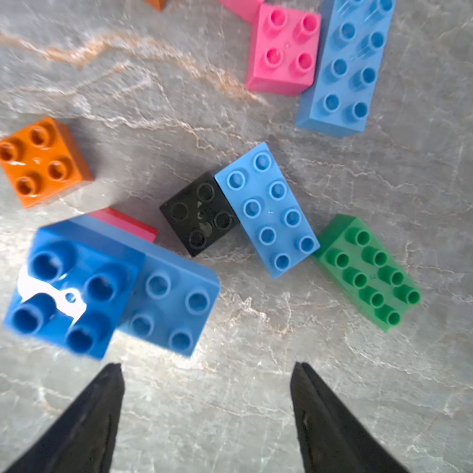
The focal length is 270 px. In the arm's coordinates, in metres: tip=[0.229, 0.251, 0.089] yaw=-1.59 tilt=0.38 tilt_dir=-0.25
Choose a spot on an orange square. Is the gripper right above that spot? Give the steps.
Orange square: at (42, 162)
Going straight down, the gripper lands at: (196, 304)
Offset right in the image ≈ -0.077 m
Offset up in the image ≈ 0.077 m
Image right, in the arm's axes = (cos(yaw), sin(yaw)) = (cos(-1.59), sin(-1.59)) = (-0.019, -1.000)
Image up, in the arm's axes = (-sin(yaw), cos(yaw)) = (1.000, -0.019)
Move = offset right × image right + offset up × image up = -0.077 × (-0.019, -1.000) + 0.077 × (1.000, -0.019) = (0.078, 0.076) m
New position = tip + move = (0.229, 0.251) + (0.078, 0.076) = (0.307, 0.327) m
Distance to move = √(0.078² + 0.076²) = 0.109 m
Lined up (within 0.02 m)? 0.109 ≥ 0.02, so no
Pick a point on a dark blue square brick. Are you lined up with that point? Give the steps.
Dark blue square brick: at (69, 294)
Going straight down, the gripper lands at: (196, 304)
Offset right in the image ≈ -0.045 m
Offset up in the image ≈ 0.031 m
Image right, in the arm's axes = (cos(yaw), sin(yaw)) = (cos(-1.59), sin(-1.59)) = (-0.019, -1.000)
Image up, in the arm's axes = (-sin(yaw), cos(yaw)) = (1.000, -0.019)
Move = offset right × image right + offset up × image up = -0.045 × (-0.019, -1.000) + 0.031 × (1.000, -0.019) = (0.032, 0.044) m
New position = tip + move = (0.229, 0.251) + (0.032, 0.044) = (0.261, 0.295) m
Distance to move = √(0.032² + 0.044²) = 0.054 m
Lined up (within 0.02 m)? 0.054 ≥ 0.02, so no
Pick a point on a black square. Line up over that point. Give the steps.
Black square: at (200, 213)
Going straight down, the gripper lands at: (196, 304)
Offset right in the image ≈ 0.000 m
Offset up in the image ≈ 0.054 m
Image right, in the arm's axes = (cos(yaw), sin(yaw)) = (cos(-1.59), sin(-1.59)) = (-0.019, -1.000)
Image up, in the arm's axes = (-sin(yaw), cos(yaw)) = (1.000, -0.019)
Move = offset right × image right + offset up × image up = 0.000 × (-0.019, -1.000) + 0.054 × (1.000, -0.019) = (0.054, -0.001) m
New position = tip + move = (0.229, 0.251) + (0.054, -0.001) = (0.283, 0.250) m
Distance to move = √(0.054² + (-0.001)²) = 0.054 m
Lined up to begin with (within 0.02 m)? 0.054 ≥ 0.02, so no
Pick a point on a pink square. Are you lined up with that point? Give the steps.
Pink square: at (282, 50)
Going straight down, the gripper lands at: (196, 304)
Offset right in the image ≈ 0.040 m
Offset up in the image ≈ 0.131 m
Image right, in the arm's axes = (cos(yaw), sin(yaw)) = (cos(-1.59), sin(-1.59)) = (-0.019, -1.000)
Image up, in the arm's axes = (-sin(yaw), cos(yaw)) = (1.000, -0.019)
Move = offset right × image right + offset up × image up = 0.040 × (-0.019, -1.000) + 0.131 × (1.000, -0.019) = (0.130, -0.042) m
New position = tip + move = (0.229, 0.251) + (0.130, -0.042) = (0.359, 0.209) m
Distance to move = √(0.130² + (-0.042)²) = 0.137 m
Lined up (within 0.02 m)? 0.137 ≥ 0.02, so no
